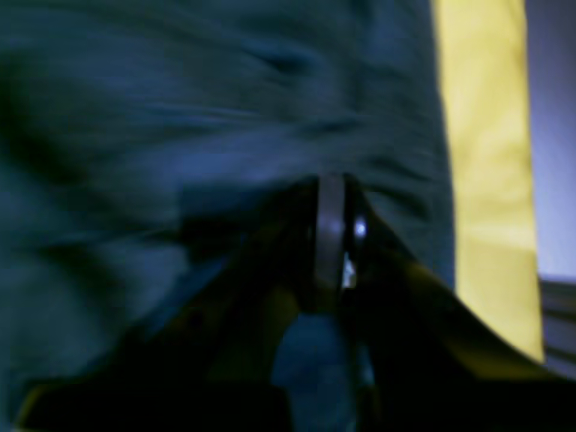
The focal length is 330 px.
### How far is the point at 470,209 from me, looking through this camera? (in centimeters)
18.6 centimeters

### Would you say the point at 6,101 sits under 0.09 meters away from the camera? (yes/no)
No

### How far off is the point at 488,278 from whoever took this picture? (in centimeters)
18.4 centimeters

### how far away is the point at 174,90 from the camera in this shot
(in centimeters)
13.9 centimeters

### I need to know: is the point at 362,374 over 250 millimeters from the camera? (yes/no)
No

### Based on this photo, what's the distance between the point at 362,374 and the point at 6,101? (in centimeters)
18.0 centimeters

